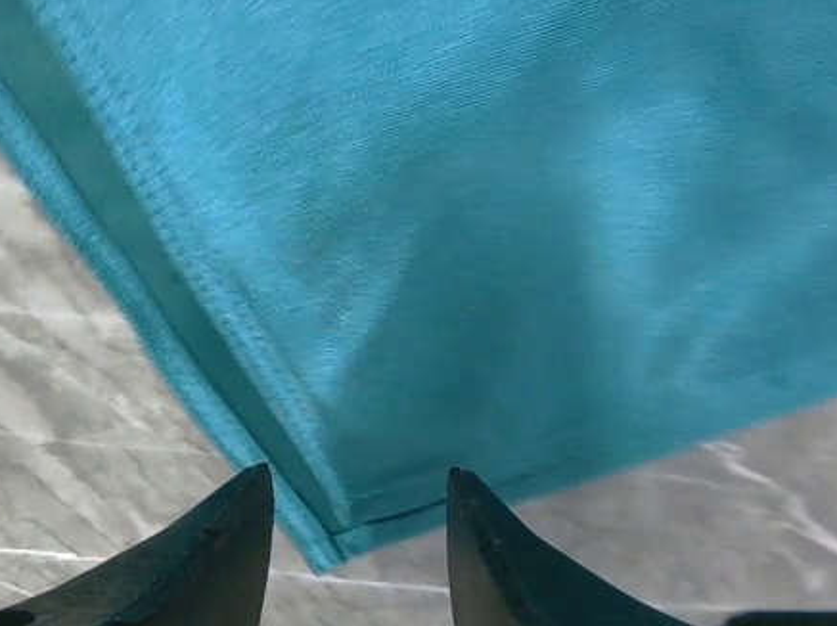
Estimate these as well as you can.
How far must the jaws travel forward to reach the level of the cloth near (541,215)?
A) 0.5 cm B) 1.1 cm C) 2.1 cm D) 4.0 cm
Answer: D
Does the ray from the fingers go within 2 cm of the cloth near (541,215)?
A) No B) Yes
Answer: A
